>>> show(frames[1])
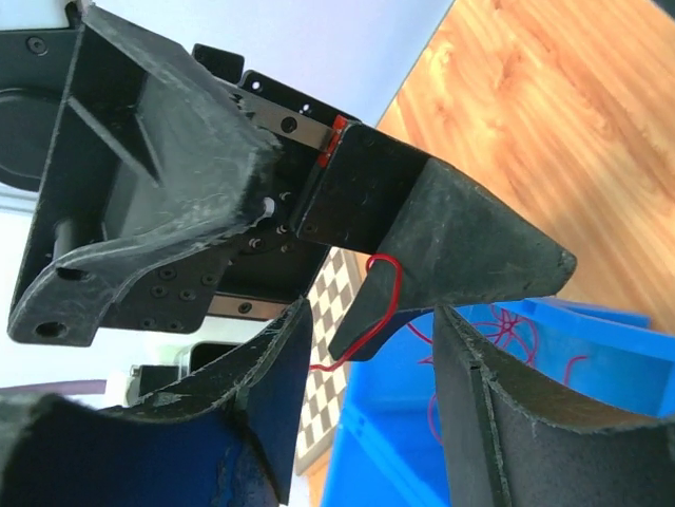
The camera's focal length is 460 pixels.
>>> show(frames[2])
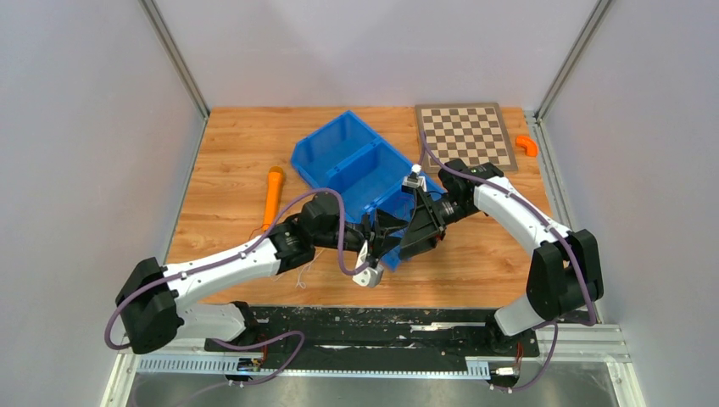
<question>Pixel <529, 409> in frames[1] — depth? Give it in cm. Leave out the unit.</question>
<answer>6.6</answer>
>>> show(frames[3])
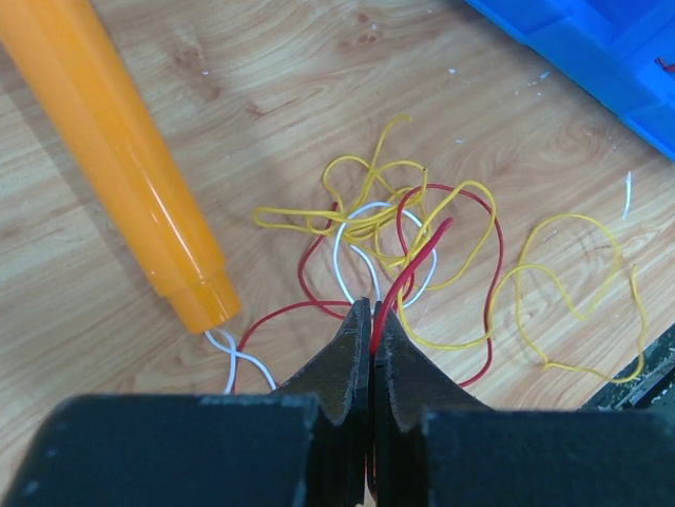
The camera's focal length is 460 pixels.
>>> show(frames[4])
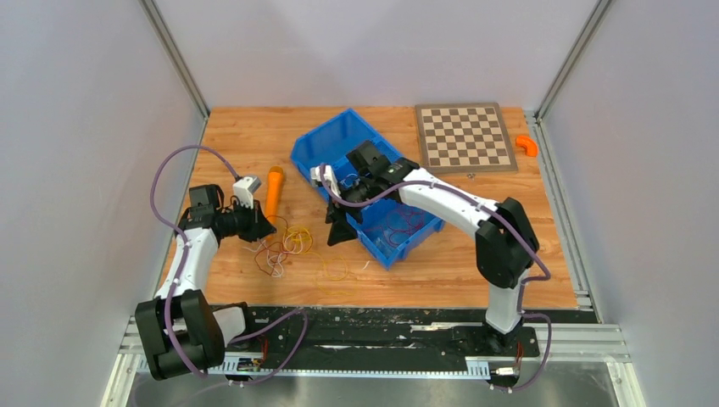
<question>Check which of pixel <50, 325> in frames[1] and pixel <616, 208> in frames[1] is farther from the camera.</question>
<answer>pixel <616, 208> in frames[1]</answer>
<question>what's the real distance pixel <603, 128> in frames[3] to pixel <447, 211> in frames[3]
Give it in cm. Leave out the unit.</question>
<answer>14.0</answer>
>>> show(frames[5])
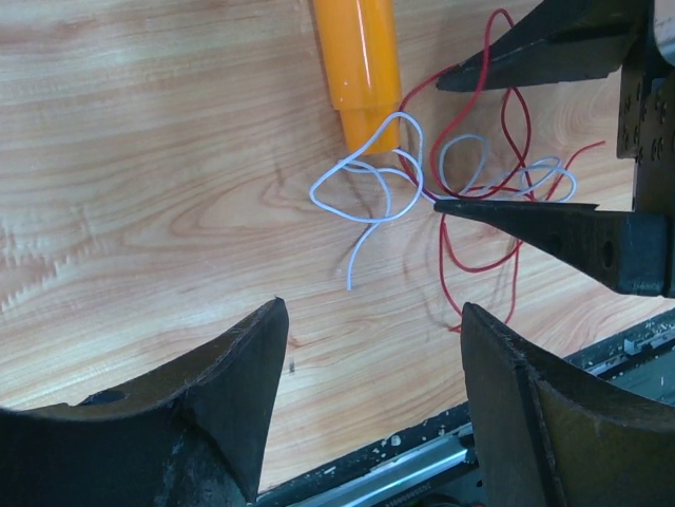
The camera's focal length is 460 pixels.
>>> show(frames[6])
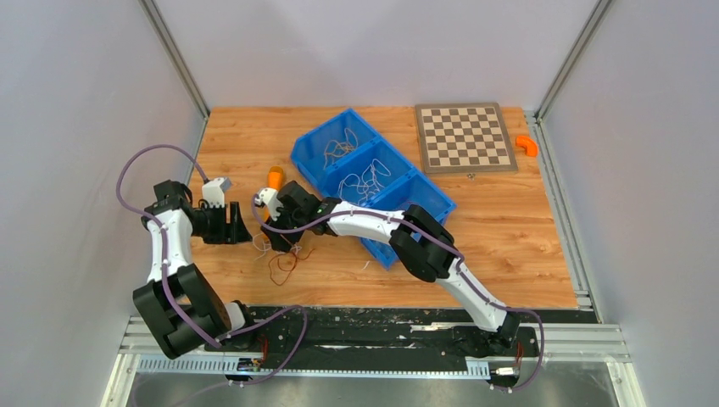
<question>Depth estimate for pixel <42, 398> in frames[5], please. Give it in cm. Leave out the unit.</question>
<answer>21.8</answer>
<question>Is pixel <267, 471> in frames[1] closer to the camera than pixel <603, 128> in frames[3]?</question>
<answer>yep</answer>
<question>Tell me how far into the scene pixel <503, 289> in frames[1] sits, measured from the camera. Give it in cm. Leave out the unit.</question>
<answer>13.9</answer>
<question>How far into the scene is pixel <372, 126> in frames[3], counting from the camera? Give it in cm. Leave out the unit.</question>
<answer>24.3</answer>
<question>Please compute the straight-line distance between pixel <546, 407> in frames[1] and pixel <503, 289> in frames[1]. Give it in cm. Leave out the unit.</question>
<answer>7.5</answer>
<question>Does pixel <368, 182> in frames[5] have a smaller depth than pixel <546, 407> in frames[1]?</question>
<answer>nope</answer>
